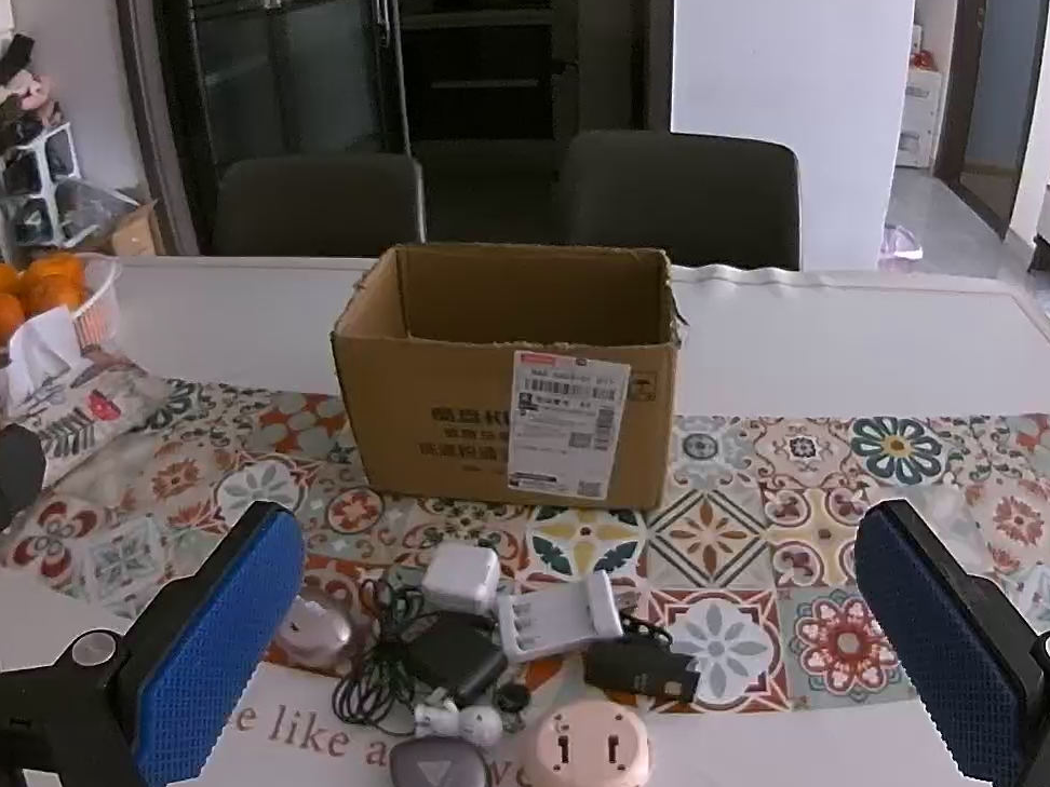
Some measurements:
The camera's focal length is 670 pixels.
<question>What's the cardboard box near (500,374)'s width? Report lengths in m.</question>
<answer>0.23 meters</answer>
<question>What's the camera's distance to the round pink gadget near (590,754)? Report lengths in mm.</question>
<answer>298 millimeters</answer>
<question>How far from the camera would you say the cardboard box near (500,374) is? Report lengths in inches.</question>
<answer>17 inches</answer>
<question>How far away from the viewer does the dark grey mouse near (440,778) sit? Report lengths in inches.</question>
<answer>11 inches</answer>
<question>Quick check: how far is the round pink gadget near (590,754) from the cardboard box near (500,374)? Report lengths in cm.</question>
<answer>24 centimeters</answer>
